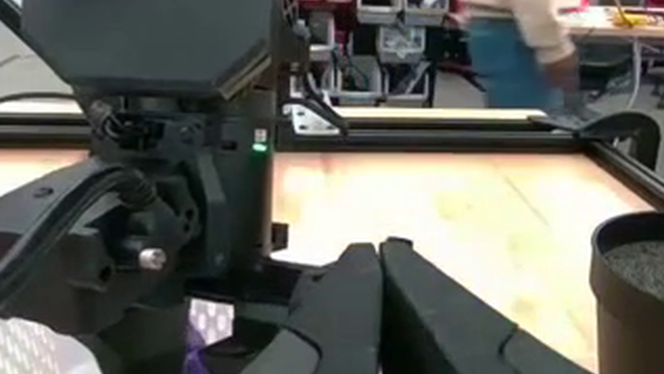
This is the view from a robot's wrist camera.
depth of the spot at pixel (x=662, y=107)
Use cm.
408.4 cm, roughly.
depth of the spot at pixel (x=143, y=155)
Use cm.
19.2 cm, roughly.
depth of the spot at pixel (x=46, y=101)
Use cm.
81.2 cm, roughly.
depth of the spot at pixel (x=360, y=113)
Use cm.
81.9 cm, roughly.
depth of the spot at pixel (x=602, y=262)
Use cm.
31.9 cm, roughly.
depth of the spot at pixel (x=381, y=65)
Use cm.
230.8 cm, roughly.
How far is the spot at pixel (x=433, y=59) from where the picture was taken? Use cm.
230.1 cm.
